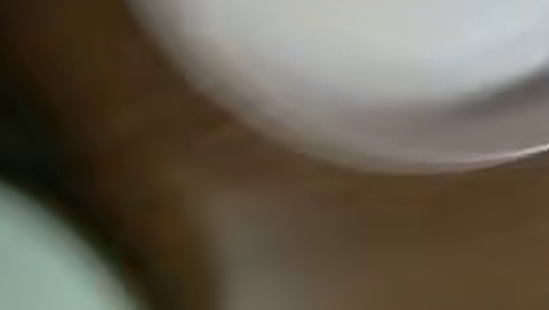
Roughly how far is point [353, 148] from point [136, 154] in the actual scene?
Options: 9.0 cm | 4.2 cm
9.0 cm
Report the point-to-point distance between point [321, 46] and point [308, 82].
1.4 cm.
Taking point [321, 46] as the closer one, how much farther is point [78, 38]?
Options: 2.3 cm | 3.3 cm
3.3 cm
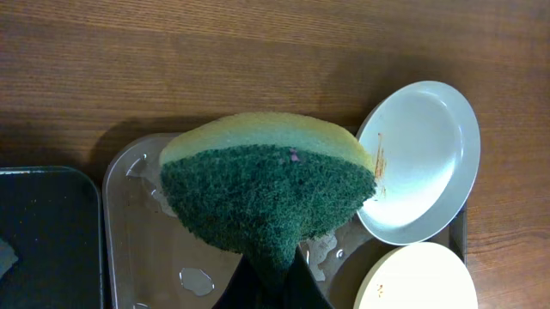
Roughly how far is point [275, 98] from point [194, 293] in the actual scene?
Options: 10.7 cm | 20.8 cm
20.8 cm
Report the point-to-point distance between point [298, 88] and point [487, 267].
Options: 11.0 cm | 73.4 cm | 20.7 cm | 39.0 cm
39.0 cm
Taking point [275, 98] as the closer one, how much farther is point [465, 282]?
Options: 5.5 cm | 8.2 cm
8.2 cm
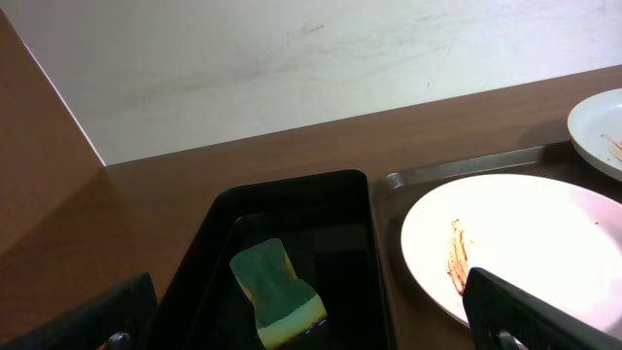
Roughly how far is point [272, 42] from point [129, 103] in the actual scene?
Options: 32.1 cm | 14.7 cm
32.1 cm
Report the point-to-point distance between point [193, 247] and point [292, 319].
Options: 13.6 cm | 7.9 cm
13.6 cm
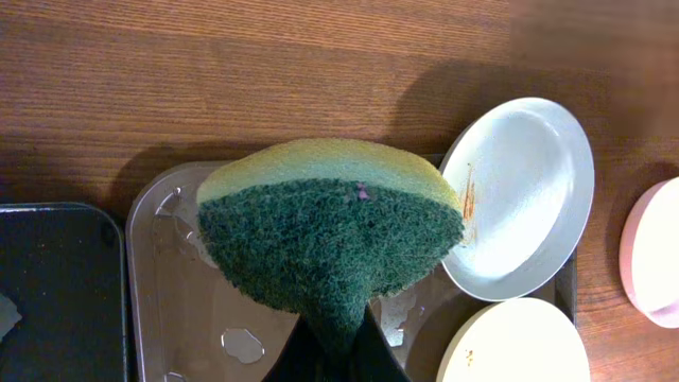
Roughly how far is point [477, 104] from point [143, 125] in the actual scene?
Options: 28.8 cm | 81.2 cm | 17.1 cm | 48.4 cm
28.8 cm
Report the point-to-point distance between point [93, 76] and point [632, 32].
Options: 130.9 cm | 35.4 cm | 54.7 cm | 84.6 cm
54.7 cm
